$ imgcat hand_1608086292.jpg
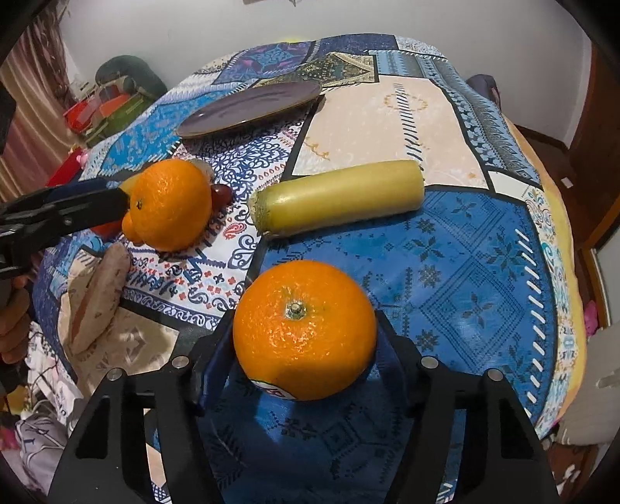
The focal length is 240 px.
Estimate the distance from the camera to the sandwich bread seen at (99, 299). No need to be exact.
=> 12 cm.
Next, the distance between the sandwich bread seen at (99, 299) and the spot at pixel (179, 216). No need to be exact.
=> 9 cm.
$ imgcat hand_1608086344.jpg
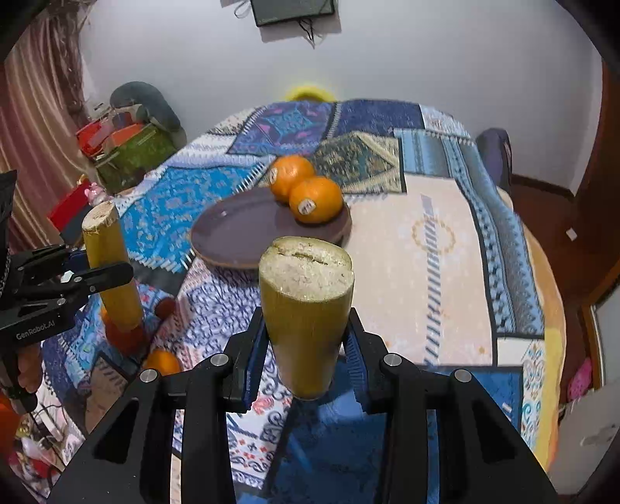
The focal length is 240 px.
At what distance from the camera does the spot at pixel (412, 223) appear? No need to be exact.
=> 26 cm.
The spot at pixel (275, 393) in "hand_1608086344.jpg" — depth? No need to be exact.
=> 17 cm.
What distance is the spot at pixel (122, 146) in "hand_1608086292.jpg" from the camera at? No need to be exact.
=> 31 cm.
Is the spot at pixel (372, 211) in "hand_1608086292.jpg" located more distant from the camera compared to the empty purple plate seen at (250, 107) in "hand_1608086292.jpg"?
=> No.
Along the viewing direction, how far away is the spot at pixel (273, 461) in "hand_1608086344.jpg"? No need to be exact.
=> 13 cm.
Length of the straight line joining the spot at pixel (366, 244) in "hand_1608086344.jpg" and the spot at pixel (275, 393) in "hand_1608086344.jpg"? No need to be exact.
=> 17 cm.
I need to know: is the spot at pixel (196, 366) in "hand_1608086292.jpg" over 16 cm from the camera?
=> No.
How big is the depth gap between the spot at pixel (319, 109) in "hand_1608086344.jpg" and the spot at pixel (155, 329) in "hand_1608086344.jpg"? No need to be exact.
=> 30 cm.
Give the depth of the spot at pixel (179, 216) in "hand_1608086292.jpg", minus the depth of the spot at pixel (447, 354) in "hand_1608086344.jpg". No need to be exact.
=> -3 cm.
